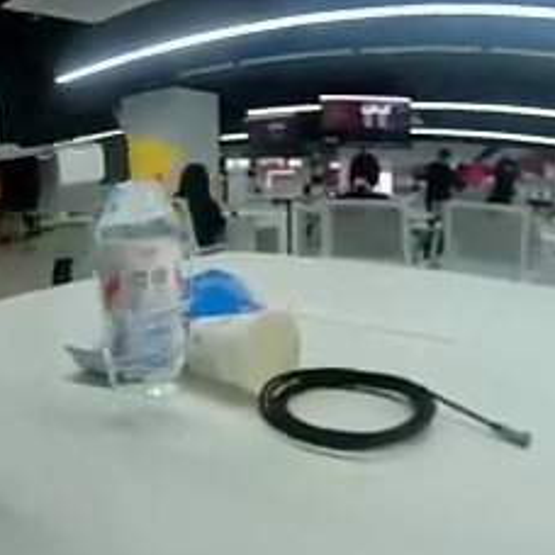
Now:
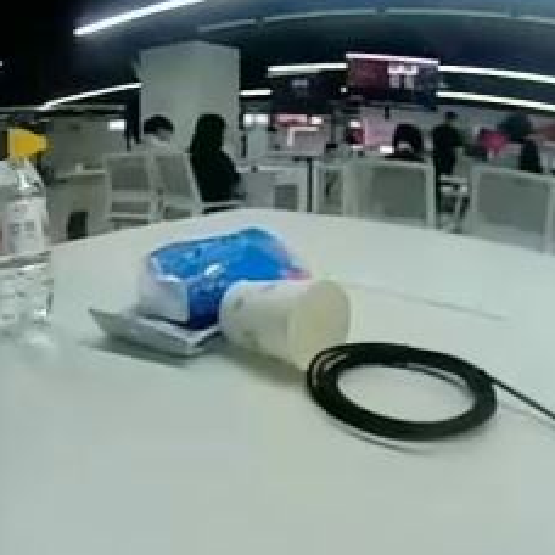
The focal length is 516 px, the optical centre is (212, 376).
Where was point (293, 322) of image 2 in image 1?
[245, 351]
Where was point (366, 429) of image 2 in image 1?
[311, 443]
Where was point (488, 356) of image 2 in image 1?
[434, 377]
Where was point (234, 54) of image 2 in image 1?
[213, 99]
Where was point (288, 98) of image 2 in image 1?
[265, 141]
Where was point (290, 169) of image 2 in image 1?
[270, 212]
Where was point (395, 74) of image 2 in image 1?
[368, 113]
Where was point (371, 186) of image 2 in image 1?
[348, 225]
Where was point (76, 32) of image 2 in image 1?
[58, 80]
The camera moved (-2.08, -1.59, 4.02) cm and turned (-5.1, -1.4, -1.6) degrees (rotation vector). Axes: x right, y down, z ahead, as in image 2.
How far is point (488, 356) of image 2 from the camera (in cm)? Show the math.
Match in image 1: (434, 377)
Lens distortion: too large to triangulate
Depth ≈ 41.1 cm
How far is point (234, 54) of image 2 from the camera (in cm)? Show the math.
Match in image 1: (213, 99)
Lens distortion: too large to triangulate
Depth ≈ 493.2 cm
